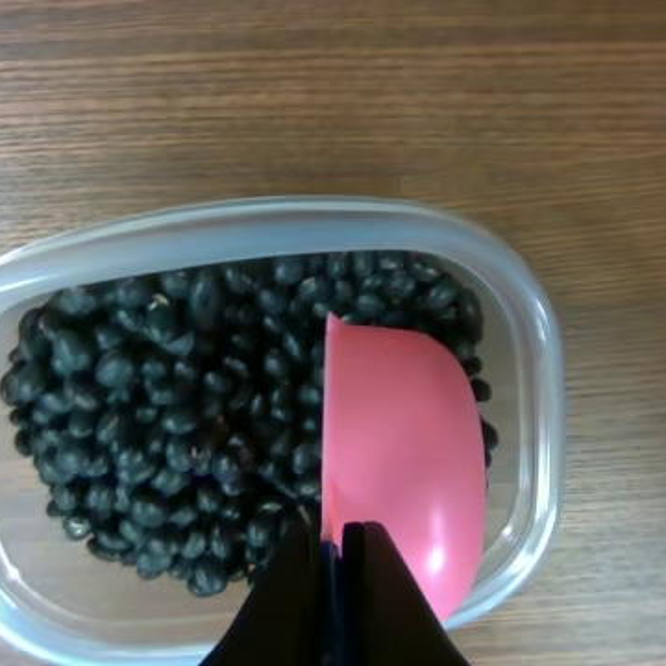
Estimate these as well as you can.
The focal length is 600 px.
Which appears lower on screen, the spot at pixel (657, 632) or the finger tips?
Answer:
The spot at pixel (657, 632).
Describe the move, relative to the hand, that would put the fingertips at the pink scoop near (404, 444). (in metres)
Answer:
0.013 m right, 0.002 m up and 0.026 m forward.
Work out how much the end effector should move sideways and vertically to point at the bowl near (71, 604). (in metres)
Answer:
0.075 m left and 0.068 m down.
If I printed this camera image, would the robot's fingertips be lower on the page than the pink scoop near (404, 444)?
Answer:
Yes.
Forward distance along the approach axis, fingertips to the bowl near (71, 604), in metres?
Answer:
0.048 m.
